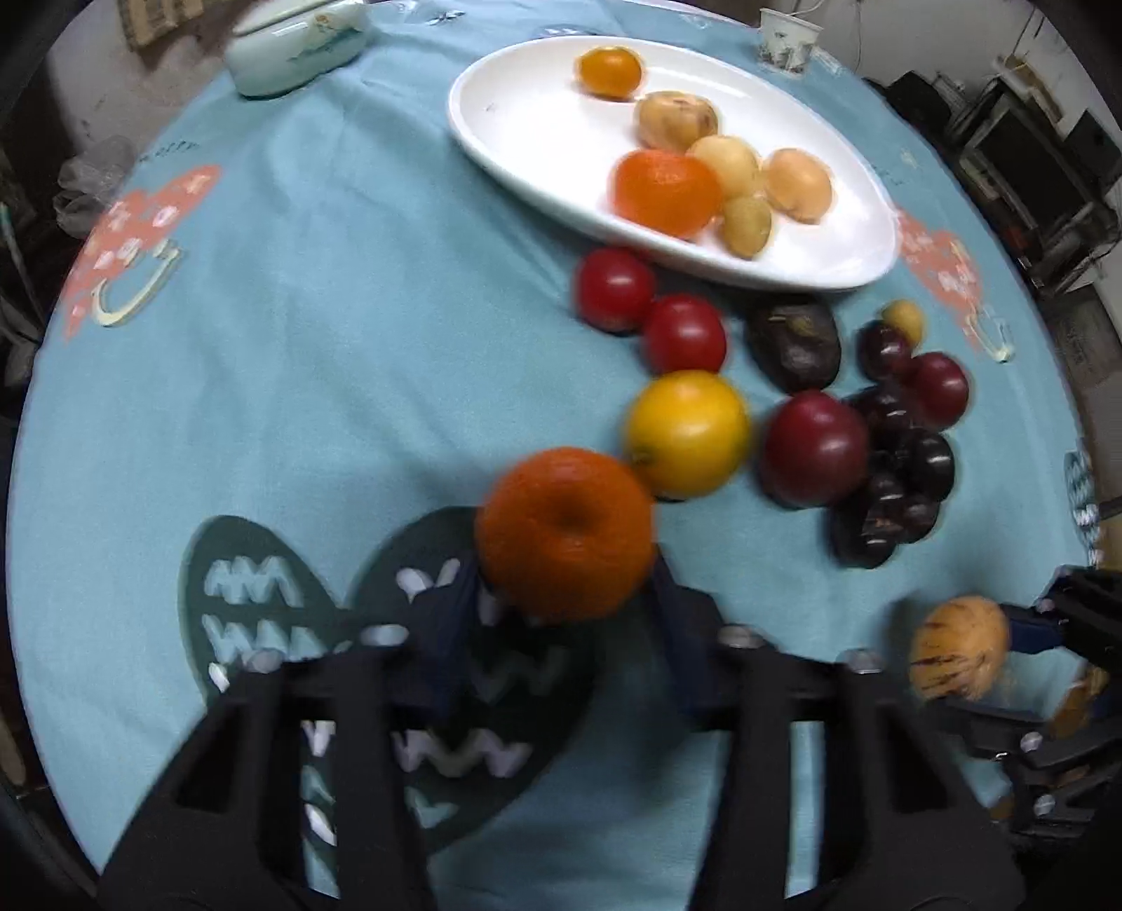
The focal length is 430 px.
Query: If the pale round fruit at <796, 181> is tapped gently on its right side as the camera sees it, so it shifts a bit, are the small orange tomato at <594, 74> and the pale round fruit at <796, 181> closer together or further apart afterwards?
Result: closer together
Query: After spinning the image a full circle, would the pale round fruit at <796, 181> lie right or left of centre?
Result: right
Query: With only the camera's flash as light, would the small orange fruit at <566, 526> receive more flash light than the pale round fruit at <796, 181>?
Result: yes
